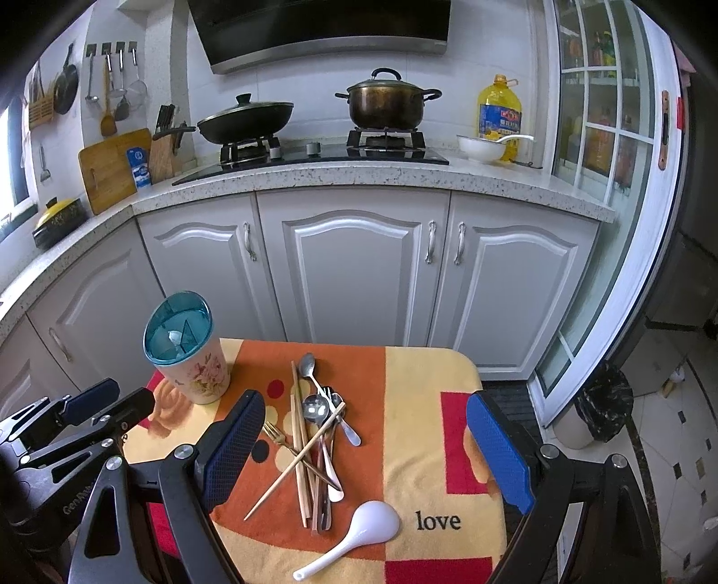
the surface at 148,366 depth (from camera) (cm) = 73
camera range to the surface at 245,355 (cm) = 46
farther item, the surface at 213,414 vs the surface at 176,269 = surface at 176,269
true distance the surface at 245,355 to the surface at 260,386 (cm) = 8
lens-to-surface at 260,386 distance (cm) = 42
the surface at 571,283 depth from viewpoint (cm) = 64
depth at the surface at 470,212 (cm) = 56
